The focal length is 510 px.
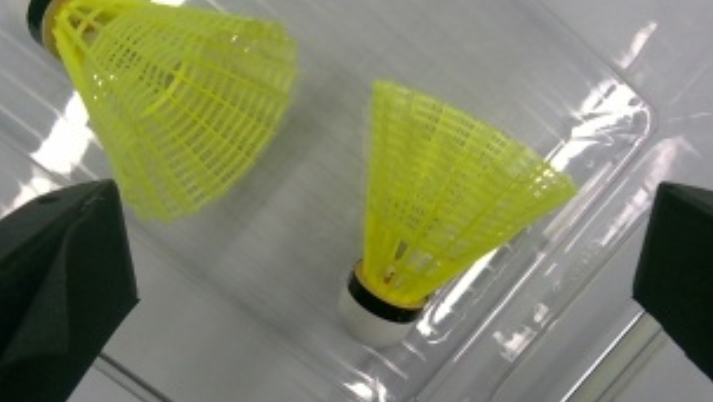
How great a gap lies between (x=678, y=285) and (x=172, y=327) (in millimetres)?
161

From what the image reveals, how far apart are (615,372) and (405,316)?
0.10 meters

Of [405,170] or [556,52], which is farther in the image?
[556,52]

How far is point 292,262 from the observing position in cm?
18.3

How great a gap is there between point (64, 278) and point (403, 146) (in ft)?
0.30

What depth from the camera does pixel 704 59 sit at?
7.21 inches

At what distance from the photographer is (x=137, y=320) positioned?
0.600 feet

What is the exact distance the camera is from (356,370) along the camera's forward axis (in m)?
0.19

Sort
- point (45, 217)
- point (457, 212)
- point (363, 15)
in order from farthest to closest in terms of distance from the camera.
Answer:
point (363, 15) → point (457, 212) → point (45, 217)

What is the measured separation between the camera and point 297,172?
18.0 cm

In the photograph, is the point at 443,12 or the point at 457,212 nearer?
the point at 457,212

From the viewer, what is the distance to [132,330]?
7.22 inches

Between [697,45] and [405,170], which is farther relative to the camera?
[697,45]

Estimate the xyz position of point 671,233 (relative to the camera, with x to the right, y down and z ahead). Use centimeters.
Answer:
(5.0, 0.5, 8.0)

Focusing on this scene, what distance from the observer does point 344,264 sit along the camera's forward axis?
0.605 feet

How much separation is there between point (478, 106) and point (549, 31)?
0.116ft

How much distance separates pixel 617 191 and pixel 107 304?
173 mm

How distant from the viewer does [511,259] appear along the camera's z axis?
188 mm

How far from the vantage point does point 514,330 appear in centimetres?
19.0

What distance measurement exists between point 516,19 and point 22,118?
172mm

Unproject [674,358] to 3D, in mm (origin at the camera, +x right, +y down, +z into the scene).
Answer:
(125, 62, 195)

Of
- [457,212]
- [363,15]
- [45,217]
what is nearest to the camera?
[45,217]

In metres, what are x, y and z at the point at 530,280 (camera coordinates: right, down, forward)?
(0.065, 0.030, 0.189)
